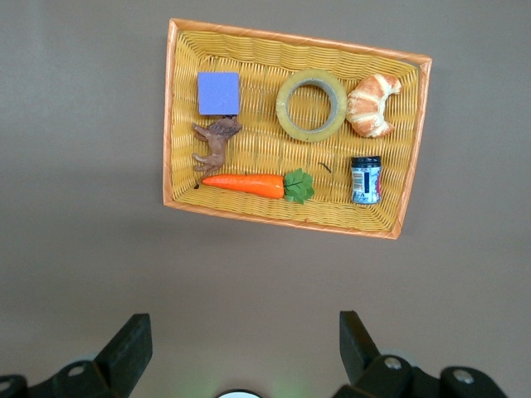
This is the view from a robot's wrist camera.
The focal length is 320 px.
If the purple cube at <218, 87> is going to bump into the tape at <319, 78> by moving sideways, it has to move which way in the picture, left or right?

Right.

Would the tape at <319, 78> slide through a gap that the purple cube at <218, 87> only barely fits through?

No.

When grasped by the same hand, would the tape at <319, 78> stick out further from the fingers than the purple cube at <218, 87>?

Yes.

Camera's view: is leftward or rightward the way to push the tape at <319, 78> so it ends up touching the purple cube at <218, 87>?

Leftward.

